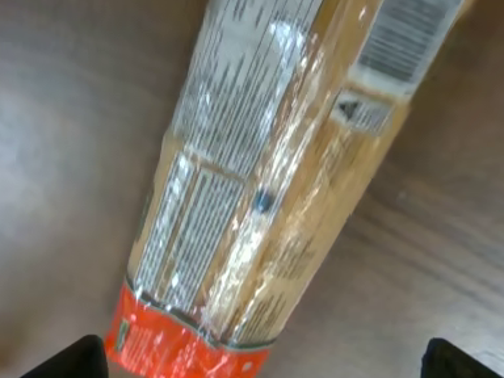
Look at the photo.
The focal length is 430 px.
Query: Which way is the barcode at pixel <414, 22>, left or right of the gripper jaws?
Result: Right.
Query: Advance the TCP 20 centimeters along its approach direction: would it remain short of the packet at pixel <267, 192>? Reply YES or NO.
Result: NO.
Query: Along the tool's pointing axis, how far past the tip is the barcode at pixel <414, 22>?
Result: 3.4 inches.
